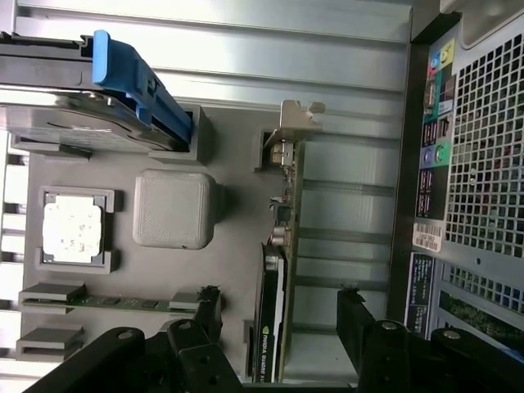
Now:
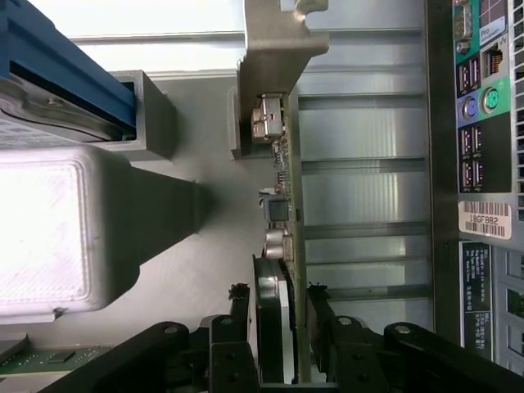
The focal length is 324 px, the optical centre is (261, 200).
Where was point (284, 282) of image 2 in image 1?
[282, 260]
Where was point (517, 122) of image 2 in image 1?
[451, 173]
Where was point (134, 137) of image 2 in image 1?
[188, 150]
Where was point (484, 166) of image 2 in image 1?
[431, 199]
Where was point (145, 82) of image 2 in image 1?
[200, 113]
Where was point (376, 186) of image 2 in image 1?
[357, 203]
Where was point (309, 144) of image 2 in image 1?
[311, 167]
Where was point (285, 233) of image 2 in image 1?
[286, 228]
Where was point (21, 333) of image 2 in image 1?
[80, 281]
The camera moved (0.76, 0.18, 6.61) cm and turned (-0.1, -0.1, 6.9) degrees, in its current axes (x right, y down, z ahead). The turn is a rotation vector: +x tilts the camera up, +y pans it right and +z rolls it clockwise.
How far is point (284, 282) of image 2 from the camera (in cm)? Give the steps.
In image 1: (282, 260)
Lens distortion: small
With the camera's turn undone = (282, 260) rotated by (0.1, 0.1, -6.9) degrees = (290, 256)
Parallax in y = 256 - 282 = -26 px
Pixels from centre = 256 - 200 = 56 px
Depth = (focal length * move down - pixels from centre * move ahead) / parallax = (324 * 0.18 - 56 * 6.61) / (-26) = (58.32 - 370.16) / (-26) = -311.84 / (-26) = 12.0 cm
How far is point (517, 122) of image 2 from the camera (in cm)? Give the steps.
In image 1: (451, 173)
Lens distortion: small
With the camera's turn undone = (451, 173) rotated by (0.1, 0.1, -6.9) degrees = (447, 150)
Parallax in x = 447 - 517 = -70 px
Pixels from centre = 447 - 261 = 186 px
Depth = (focal length * move right - pixels from centre * move ahead) / parallax = (324 * 0.76 - 186 * 6.61) / (-70) = (246.24 - 1229.46) / (-70) = -983.22 / (-70) = 14.0 cm
